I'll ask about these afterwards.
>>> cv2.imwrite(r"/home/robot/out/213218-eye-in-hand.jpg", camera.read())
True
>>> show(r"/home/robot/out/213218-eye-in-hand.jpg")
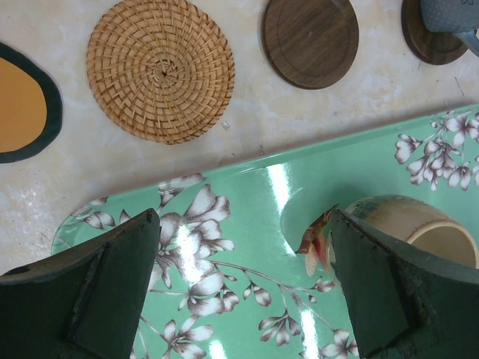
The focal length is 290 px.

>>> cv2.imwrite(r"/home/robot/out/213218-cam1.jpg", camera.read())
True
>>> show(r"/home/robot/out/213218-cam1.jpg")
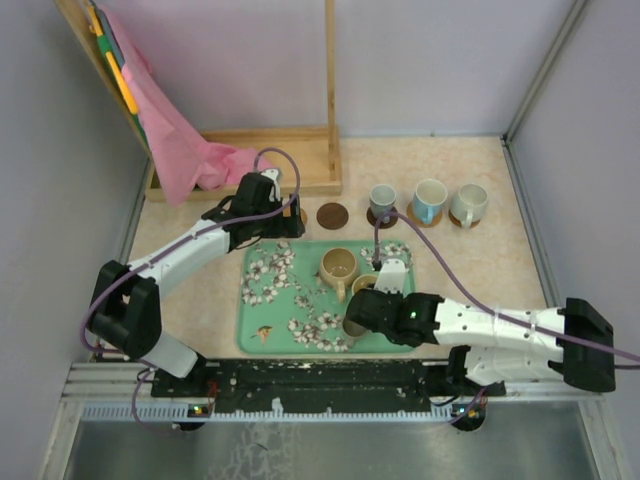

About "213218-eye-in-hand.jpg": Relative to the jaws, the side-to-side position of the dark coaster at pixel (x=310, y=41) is 0.054 meters to the right.
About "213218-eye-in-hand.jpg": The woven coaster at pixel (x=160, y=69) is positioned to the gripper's left.
